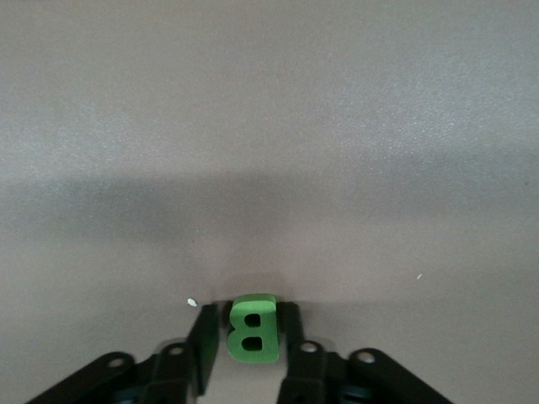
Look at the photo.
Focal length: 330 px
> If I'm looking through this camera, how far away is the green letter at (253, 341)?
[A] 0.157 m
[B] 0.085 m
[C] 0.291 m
[A] 0.157 m
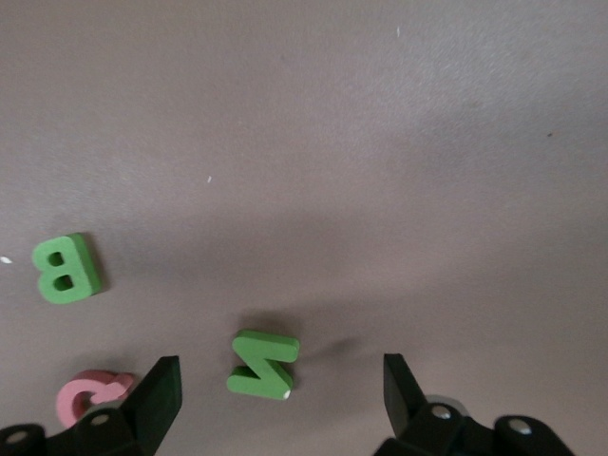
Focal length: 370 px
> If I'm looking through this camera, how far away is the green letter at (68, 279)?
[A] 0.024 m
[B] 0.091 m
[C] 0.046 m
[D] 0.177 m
[D] 0.177 m
